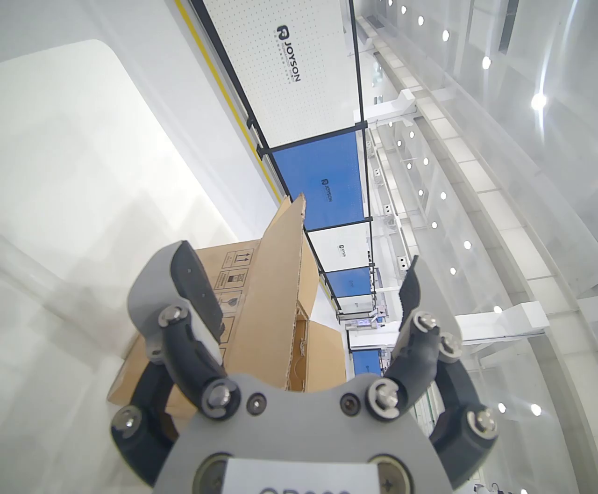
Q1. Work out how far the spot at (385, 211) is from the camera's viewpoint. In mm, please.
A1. 7132 mm

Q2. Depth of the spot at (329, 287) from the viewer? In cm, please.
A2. 504.1 cm

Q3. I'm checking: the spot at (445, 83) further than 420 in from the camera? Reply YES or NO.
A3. NO

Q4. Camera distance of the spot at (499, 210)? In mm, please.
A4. 4962 mm

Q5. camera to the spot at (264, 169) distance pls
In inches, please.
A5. 99.1 in

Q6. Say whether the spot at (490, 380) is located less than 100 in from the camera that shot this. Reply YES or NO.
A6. NO

